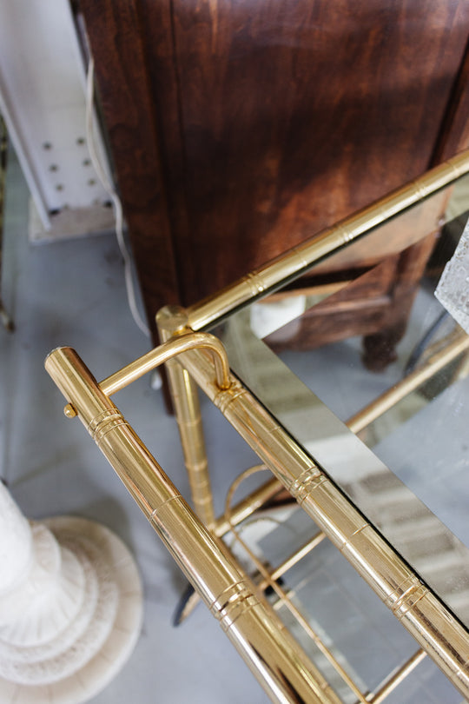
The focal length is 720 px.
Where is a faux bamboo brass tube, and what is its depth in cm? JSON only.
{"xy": [188, 415], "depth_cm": 78.8}
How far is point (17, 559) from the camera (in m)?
1.01
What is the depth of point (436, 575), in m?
0.61
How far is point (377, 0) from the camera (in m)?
0.85
